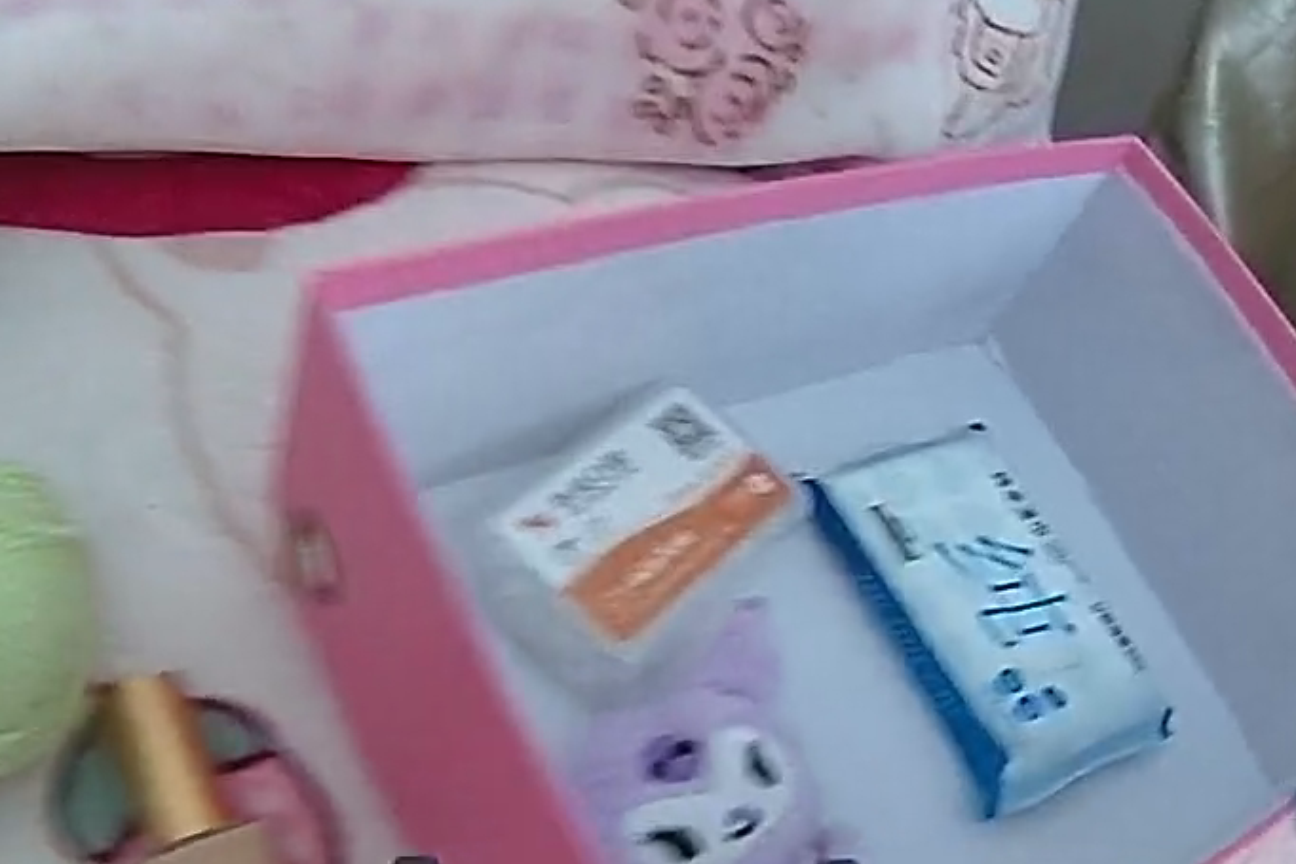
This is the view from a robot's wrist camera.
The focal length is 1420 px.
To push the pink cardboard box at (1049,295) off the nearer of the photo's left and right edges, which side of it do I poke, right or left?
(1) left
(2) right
1
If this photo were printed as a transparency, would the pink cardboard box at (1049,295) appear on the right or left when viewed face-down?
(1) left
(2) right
1
